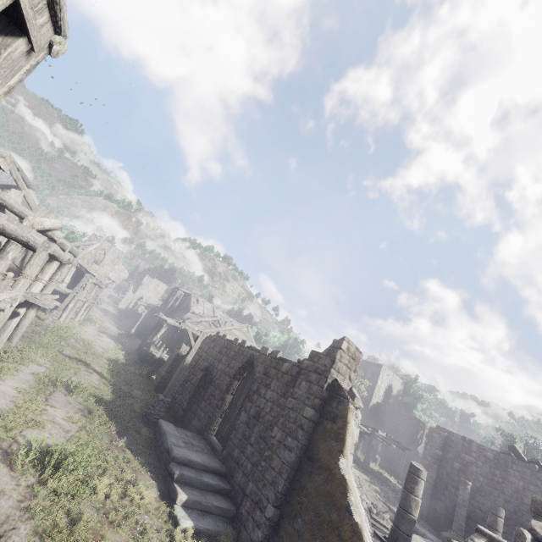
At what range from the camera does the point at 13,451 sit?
256 inches

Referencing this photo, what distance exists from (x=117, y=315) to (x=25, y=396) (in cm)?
5565

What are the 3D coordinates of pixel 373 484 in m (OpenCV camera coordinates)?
(7.41, 15.52, 19.67)

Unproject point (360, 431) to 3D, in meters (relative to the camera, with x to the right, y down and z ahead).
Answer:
(8.43, 15.15, 25.58)

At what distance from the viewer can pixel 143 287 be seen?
72438 millimetres

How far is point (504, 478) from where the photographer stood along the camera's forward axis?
18672 millimetres

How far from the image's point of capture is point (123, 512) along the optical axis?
6.79m

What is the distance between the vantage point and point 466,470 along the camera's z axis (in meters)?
20.2

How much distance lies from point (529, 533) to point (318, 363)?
6049mm

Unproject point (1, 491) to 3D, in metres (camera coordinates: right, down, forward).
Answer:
(-5.43, 4.44, 5.45)

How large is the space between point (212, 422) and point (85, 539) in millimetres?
7781

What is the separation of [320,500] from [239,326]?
21.7m

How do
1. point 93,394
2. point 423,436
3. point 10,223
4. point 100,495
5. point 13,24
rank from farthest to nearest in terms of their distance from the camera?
point 423,436 > point 93,394 > point 10,223 > point 100,495 > point 13,24

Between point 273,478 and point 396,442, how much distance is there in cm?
2091

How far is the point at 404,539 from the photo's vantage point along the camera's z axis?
7879 millimetres

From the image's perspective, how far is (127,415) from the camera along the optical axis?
1234 centimetres

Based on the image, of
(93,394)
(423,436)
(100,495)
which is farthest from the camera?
(423,436)

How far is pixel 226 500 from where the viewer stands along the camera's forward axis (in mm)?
9328

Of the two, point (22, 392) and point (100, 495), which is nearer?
point (100, 495)

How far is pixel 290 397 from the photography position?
9883mm

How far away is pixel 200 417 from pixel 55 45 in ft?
48.5

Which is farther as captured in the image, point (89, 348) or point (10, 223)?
point (89, 348)

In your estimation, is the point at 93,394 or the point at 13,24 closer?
the point at 13,24
